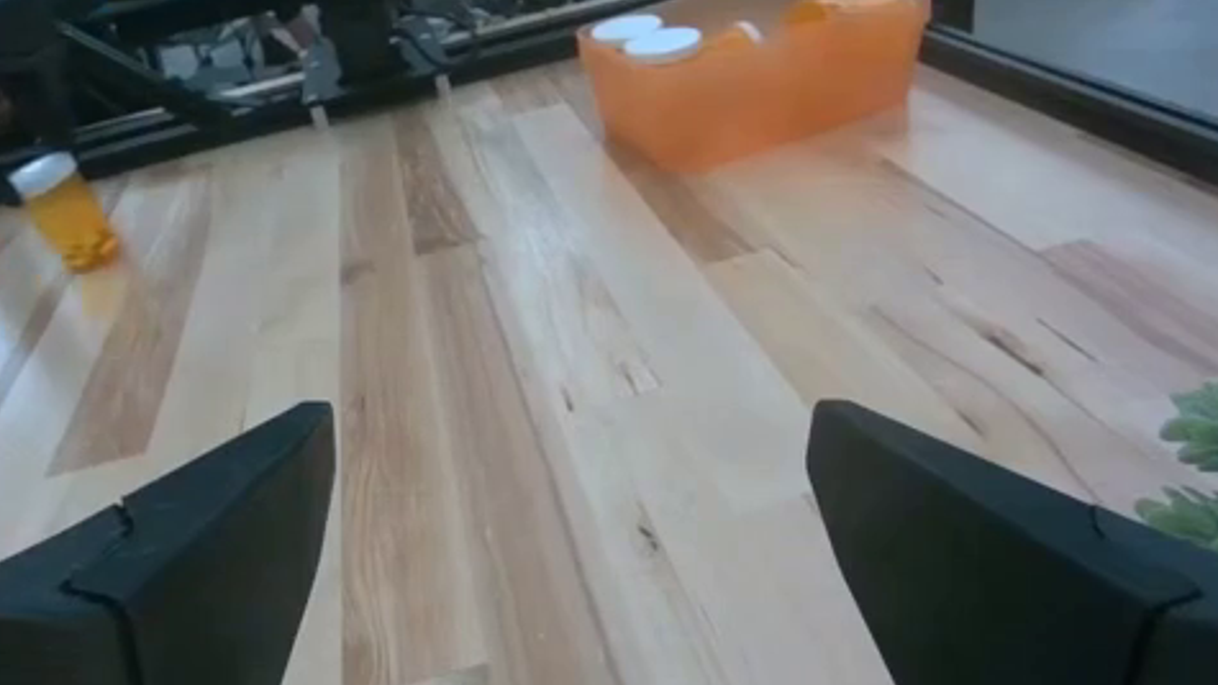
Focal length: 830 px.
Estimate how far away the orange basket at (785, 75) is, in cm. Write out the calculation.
Actual size ~ 20.4 cm
Edge pixels: (601, 112), (930, 6)
Size in the image = sqrt((930 - 601)**2 + (112 - 6)**2) = 346 px
Distance = focal length * actual size / size in the image = 830 * 20.4 / 346 = 48.9 cm
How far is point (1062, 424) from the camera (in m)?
0.273
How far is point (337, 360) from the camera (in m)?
0.394
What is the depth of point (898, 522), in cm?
8.5
